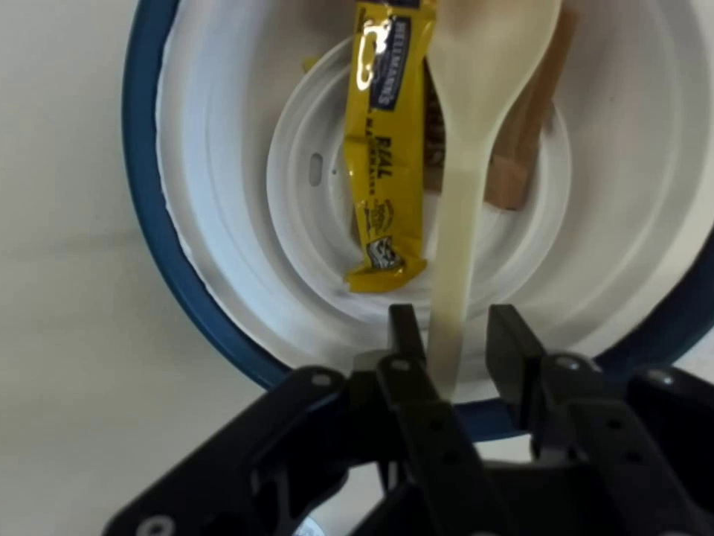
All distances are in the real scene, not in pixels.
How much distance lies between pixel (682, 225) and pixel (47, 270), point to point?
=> 236 mm
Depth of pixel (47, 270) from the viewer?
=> 232 mm
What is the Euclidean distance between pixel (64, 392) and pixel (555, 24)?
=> 254 mm
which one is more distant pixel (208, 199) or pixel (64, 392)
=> pixel (64, 392)
